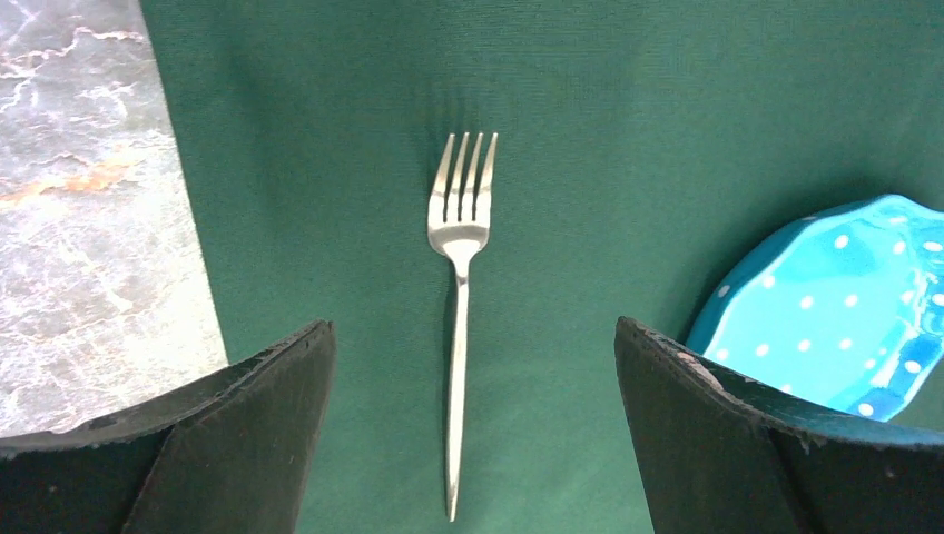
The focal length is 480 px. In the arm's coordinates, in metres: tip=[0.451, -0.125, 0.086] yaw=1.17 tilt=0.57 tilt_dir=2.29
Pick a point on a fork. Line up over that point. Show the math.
Fork: at (456, 221)
Going straight down, the gripper lands at: (432, 254)
Gap right in the image ≈ 0.010 m
Gap up in the image ≈ 0.014 m
Image right, in the arm's axes = (cos(yaw), sin(yaw)) = (cos(1.17), sin(1.17)) = (0.390, 0.921)
Image up, in the arm's axes = (-sin(yaw), cos(yaw)) = (-0.921, 0.390)
Move = gap right × image right + gap up × image up = 0.010 × (0.390, 0.921) + 0.014 × (-0.921, 0.390) = (-0.009, 0.015) m
New position = tip + move = (0.451, -0.125) + (-0.009, 0.015) = (0.442, -0.110) m
Distance to move = √((-0.009)² + 0.015²) = 0.017 m
Lined up before moving (within 0.02 m)? 0.017 < 0.02, so yes
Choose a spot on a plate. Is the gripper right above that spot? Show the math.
Plate: at (820, 319)
Going straight down, the gripper lands at: (432, 254)
Gap right in the image ≈ 0.234 m
Gap up in the image ≈ -0.064 m
Image right, in the arm's axes = (cos(yaw), sin(yaw)) = (cos(1.17), sin(1.17)) = (0.390, 0.921)
Image up, in the arm's axes = (-sin(yaw), cos(yaw)) = (-0.921, 0.390)
Move = gap right × image right + gap up × image up = 0.234 × (0.390, 0.921) + (-0.064) × (-0.921, 0.390) = (0.150, 0.191) m
New position = tip + move = (0.451, -0.125) + (0.150, 0.191) = (0.601, 0.066) m
Distance to move = √(0.150² + 0.191²) = 0.243 m
Lined up (within 0.02 m)? 0.243 ≥ 0.02, so no
